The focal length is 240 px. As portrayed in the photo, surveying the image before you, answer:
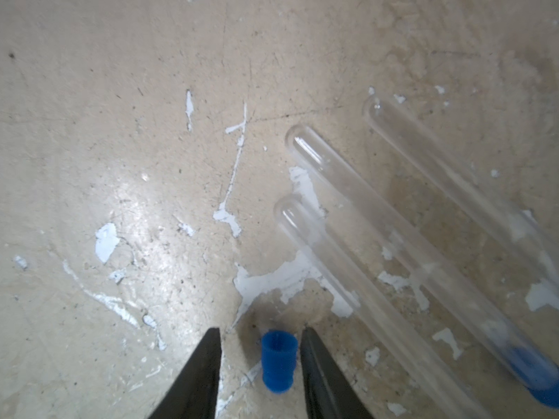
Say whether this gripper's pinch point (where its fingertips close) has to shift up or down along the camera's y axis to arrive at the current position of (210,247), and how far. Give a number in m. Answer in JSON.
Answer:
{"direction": "up", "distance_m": 0.033}

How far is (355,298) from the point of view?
0.384 feet

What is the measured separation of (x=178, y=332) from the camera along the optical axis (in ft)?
0.361

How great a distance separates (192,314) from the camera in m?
0.111

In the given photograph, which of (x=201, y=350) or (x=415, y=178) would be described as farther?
(x=415, y=178)

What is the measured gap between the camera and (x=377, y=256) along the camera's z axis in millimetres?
118

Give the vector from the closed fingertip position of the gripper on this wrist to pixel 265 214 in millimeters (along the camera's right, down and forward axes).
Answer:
(1, -48, 19)

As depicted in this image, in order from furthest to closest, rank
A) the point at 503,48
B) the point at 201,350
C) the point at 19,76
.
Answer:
the point at 503,48
the point at 19,76
the point at 201,350

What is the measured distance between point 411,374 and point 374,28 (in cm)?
15.7

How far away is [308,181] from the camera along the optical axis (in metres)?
0.115

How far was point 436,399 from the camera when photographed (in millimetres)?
121

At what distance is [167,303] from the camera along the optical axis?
0.110 m

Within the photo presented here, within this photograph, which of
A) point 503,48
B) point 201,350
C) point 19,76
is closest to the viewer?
point 201,350

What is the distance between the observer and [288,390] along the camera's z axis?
0.115 metres

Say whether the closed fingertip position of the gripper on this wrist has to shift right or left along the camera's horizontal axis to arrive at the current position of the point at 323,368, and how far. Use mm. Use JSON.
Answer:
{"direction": "right", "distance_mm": 21}

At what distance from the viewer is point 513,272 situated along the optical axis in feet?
0.406

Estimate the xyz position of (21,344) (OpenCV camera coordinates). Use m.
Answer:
(-0.126, 0.061, 0.104)

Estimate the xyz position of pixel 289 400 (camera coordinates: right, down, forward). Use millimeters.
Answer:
(4, 86, 115)

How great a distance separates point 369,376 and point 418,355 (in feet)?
0.083

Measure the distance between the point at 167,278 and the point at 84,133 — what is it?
77 mm

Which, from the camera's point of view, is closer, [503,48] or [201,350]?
[201,350]

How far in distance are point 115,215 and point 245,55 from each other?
96mm

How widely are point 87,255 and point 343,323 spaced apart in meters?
0.128

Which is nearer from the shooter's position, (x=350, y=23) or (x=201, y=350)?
(x=201, y=350)

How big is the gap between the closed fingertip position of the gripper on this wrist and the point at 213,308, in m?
0.030

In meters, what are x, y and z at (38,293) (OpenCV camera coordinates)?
(-0.118, 0.038, 0.104)

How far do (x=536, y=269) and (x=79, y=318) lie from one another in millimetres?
223
